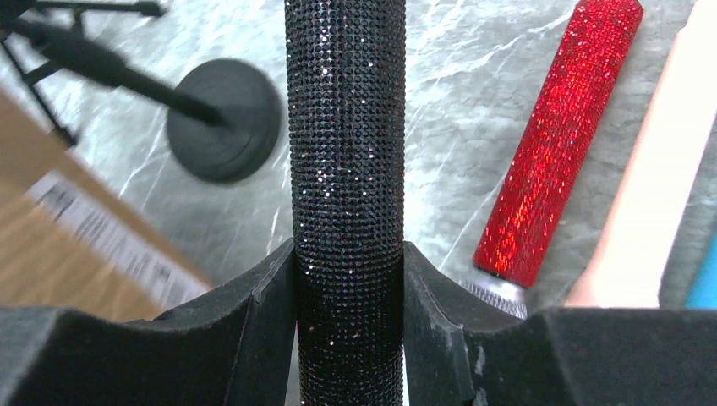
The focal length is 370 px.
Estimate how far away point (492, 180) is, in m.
0.26
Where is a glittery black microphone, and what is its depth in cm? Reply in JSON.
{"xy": [344, 34], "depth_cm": 10.5}
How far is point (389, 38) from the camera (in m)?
0.11
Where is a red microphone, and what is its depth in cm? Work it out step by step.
Location: (604, 24)
Edge pixels: (522, 137), (583, 161)
Apparent size = √((583 - 522)² + (161 - 137)²) = 66 px
Physical size ≈ 3.7 cm
Distance from the camera = focal length · physical size / apparent size = 370 · 3.7 / 66 = 20.7 cm
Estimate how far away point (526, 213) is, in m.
0.22
